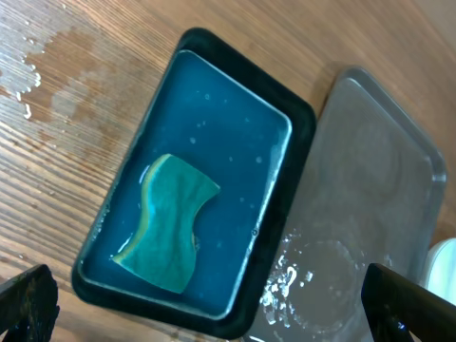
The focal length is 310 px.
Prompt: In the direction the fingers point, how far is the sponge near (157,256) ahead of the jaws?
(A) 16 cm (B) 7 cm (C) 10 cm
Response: A

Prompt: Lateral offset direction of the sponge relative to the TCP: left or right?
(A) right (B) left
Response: B

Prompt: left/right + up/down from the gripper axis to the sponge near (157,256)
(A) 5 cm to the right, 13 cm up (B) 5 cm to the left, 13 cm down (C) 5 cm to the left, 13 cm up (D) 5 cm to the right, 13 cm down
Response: B

